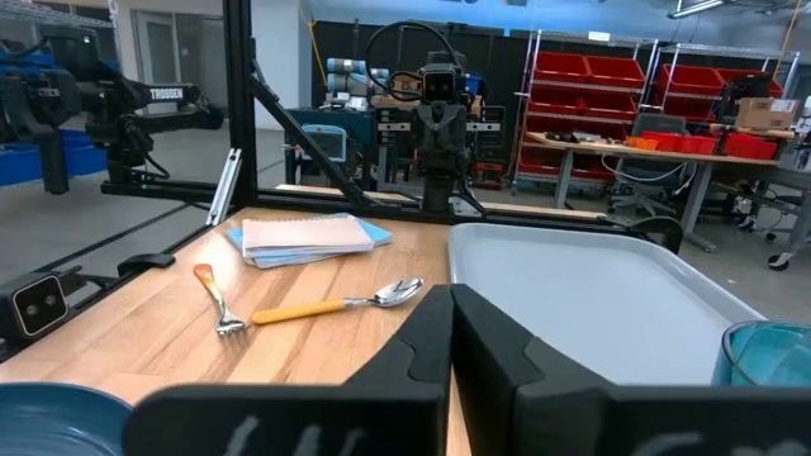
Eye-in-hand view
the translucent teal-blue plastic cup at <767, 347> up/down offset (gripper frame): down by 47 mm
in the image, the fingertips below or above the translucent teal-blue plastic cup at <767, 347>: above
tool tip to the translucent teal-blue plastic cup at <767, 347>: 151 mm
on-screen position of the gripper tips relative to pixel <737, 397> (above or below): above
